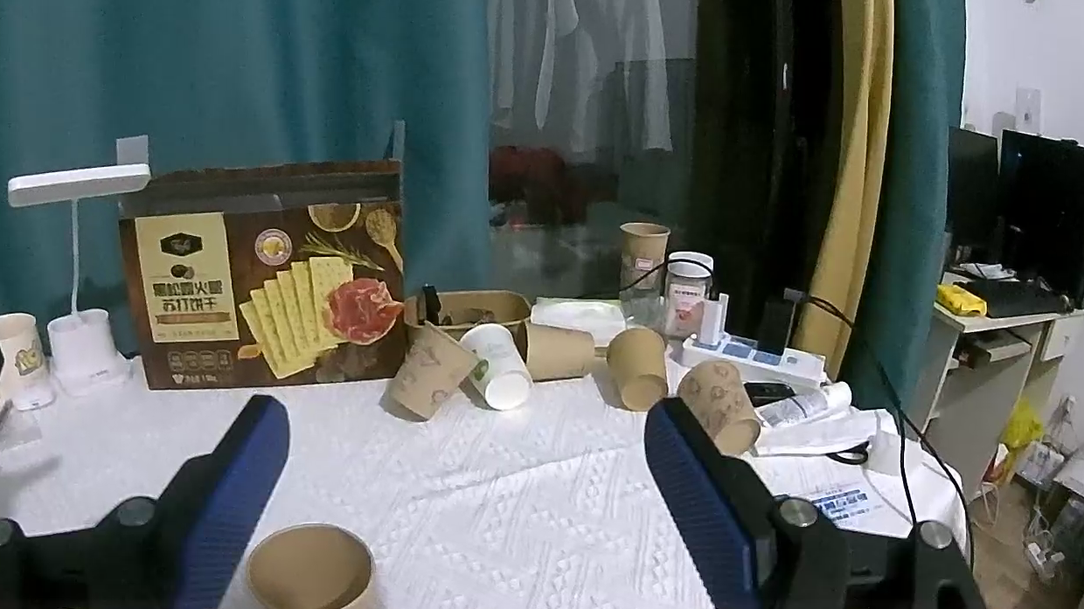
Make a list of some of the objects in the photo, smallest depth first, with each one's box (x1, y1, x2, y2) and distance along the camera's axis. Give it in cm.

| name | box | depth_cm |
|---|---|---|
| brown paper cup | [678, 361, 761, 455] | 47.5 |
| white tube | [757, 382, 851, 428] | 48.5 |
| brown paper cup | [387, 323, 479, 419] | 53.6 |
| white desk lamp | [7, 163, 151, 392] | 56.1 |
| white paper cup | [47, 308, 125, 393] | 56.1 |
| white paper cup | [460, 323, 532, 411] | 56.1 |
| brown paper cup | [607, 327, 668, 412] | 56.4 |
| white power strip | [678, 335, 828, 389] | 56.4 |
| brown cracker box | [120, 160, 407, 389] | 58.0 |
| brown paper cup | [523, 322, 595, 381] | 60.7 |
| white plastic jar | [664, 251, 714, 338] | 69.8 |
| brown paper cup | [620, 222, 670, 293] | 75.0 |

